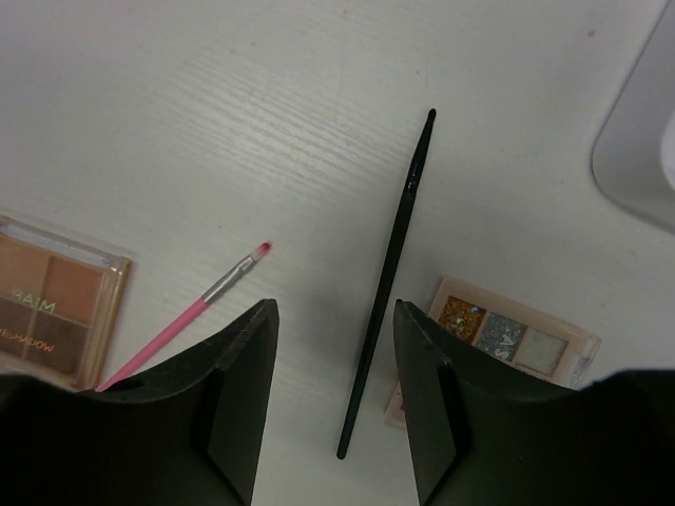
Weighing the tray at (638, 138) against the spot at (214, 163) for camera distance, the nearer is the tray at (638, 138).
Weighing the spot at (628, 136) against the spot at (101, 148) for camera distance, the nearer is the spot at (628, 136).
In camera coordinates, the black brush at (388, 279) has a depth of 0.181 m.
